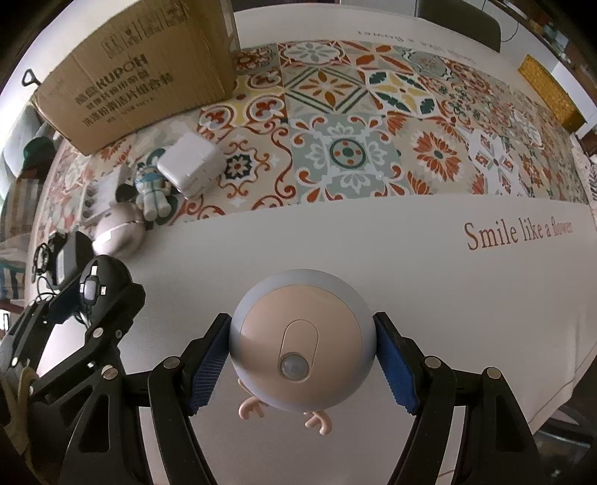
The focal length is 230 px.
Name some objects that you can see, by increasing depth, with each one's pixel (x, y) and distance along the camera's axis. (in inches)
small toy figurine: [304, 341], 3.5 in
pink round object: [121, 231], 5.4 in
small toy figurine: [153, 188], 6.0 in

